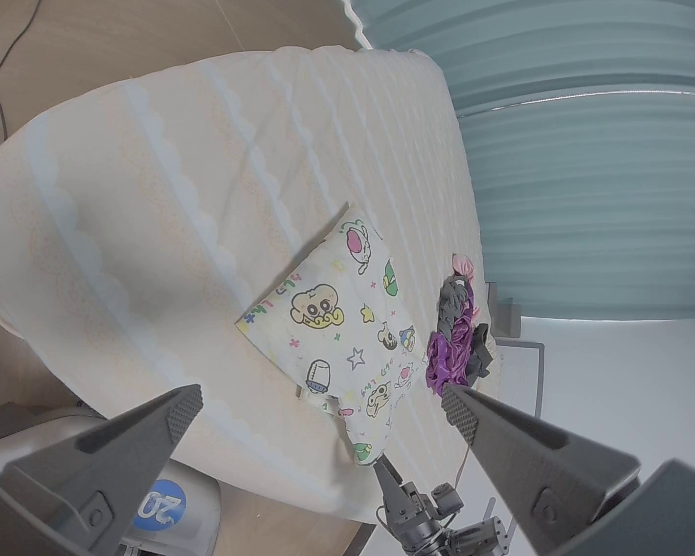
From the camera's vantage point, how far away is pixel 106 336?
0.351 ft

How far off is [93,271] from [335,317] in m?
0.182

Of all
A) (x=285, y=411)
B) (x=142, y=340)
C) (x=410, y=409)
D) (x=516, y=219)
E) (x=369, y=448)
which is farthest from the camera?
(x=516, y=219)

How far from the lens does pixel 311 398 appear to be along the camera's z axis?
248mm

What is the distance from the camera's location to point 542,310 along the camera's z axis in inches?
76.47

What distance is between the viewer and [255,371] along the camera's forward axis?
0.640 ft

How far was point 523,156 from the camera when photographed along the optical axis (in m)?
1.268

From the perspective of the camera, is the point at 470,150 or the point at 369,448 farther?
the point at 470,150

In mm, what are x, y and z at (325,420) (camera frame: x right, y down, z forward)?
(-23, 165, 271)

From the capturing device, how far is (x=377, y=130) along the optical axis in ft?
1.260

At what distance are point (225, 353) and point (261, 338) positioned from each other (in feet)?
0.101

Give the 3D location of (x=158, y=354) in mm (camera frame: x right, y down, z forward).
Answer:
(-120, 51, 133)

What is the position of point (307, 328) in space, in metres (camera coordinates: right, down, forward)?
(-0.032, 0.042, 0.204)

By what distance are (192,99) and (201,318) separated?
170mm

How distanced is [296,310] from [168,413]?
0.454 ft

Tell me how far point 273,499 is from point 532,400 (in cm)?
193.5

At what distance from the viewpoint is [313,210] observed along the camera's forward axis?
0.843ft

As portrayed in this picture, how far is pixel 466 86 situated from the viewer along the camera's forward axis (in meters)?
1.164

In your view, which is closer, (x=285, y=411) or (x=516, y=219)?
(x=285, y=411)

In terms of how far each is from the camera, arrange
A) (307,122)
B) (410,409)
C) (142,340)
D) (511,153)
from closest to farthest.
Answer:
(142,340) < (307,122) < (410,409) < (511,153)

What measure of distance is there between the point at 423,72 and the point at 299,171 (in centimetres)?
80.7

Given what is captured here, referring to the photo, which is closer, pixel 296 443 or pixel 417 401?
pixel 296 443

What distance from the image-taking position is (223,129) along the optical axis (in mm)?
170
